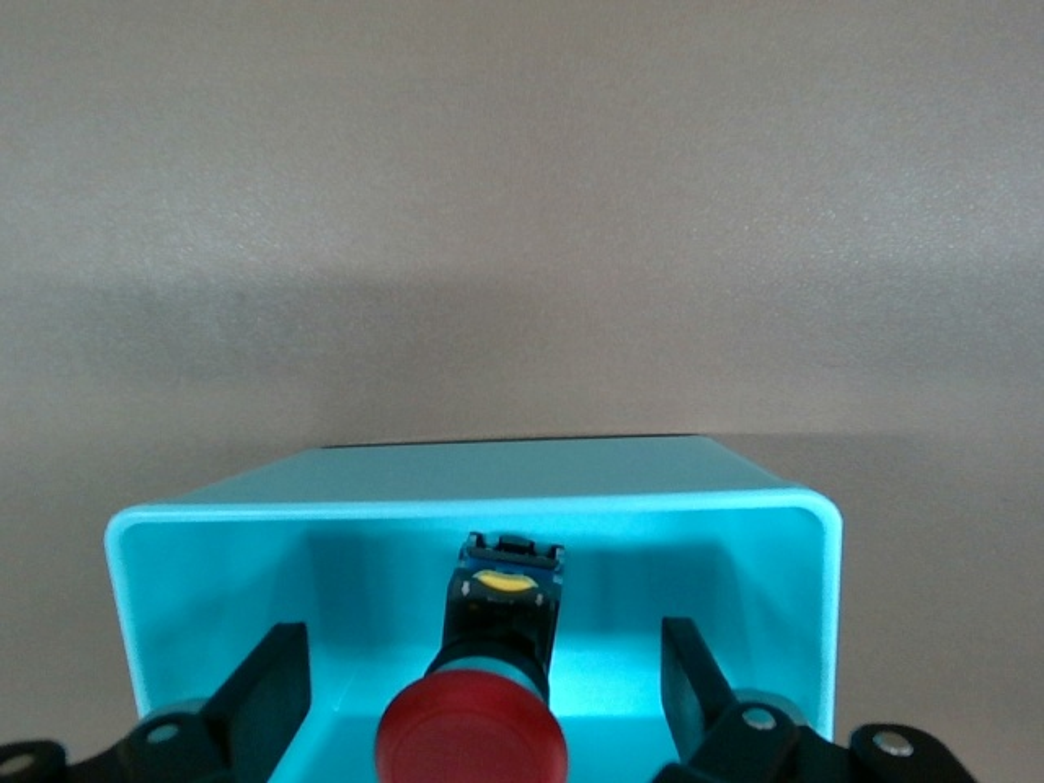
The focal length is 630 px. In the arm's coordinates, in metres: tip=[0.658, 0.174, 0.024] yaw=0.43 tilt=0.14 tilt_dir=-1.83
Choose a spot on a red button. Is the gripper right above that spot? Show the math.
Red button: at (473, 743)
Spot straight below the gripper: (502, 580)
Gap right in the picture: about 0.005 m (measured parallel to the ground, though from here the point appears left of the landing spot)
Gap up in the picture: about 0.010 m (measured parallel to the ground, though from here the point appears below the landing spot)
Picture right, in the arm's axes = (cos(yaw), sin(yaw)) = (cos(0.43), sin(0.43)) = (0.909, 0.417)
Picture up, in the arm's axes = (-sin(yaw), cos(yaw)) = (-0.417, 0.909)
Move = gap right * picture right + gap up * picture up = 0.005 * (0.909, 0.417) + 0.010 * (-0.417, 0.909) = (0.000, 0.011) m
Goal = tip + move = (0.658, 0.174) + (0.000, 0.011) = (0.658, 0.185) m
Length of the move = sqrt(0.000^2 + 0.011^2) = 0.011 m
Lined up (within 0.02 m)? 0.011 < 0.02, so yes
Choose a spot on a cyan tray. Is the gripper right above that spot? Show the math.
Cyan tray: at (783, 539)
Spot straight below the gripper: (502, 580)
Gap right in the picture: about 0.068 m
Gap up in the picture: about 0.036 m
Picture right, in the arm's axes = (cos(yaw), sin(yaw)) = (cos(0.43), sin(0.43)) = (0.909, 0.417)
Picture up, in the arm's axes = (-sin(yaw), cos(yaw)) = (-0.417, 0.909)
Move = gap right * picture right + gap up * picture up = 0.068 * (0.909, 0.417) + 0.036 * (-0.417, 0.909) = (0.047, 0.061) m
Goal = tip + move = (0.658, 0.174) + (0.047, 0.061) = (0.705, 0.235) m
Length of the move = sqrt(0.047^2 + 0.061^2) = 0.077 m
Lined up (within 0.02 m)? 0.077 >= 0.02, so no
